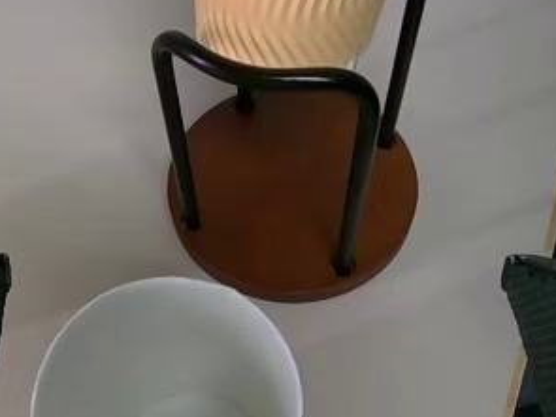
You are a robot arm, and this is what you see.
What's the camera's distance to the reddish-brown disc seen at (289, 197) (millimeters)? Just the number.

317

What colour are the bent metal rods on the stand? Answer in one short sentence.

The bent metal rods are black.

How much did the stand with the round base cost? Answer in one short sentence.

I can't tell what the stand cost from this photo.

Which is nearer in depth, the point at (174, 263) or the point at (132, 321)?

point at (132, 321)

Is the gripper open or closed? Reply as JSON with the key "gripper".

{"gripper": "open"}

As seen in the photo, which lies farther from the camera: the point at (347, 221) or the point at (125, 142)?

point at (125, 142)

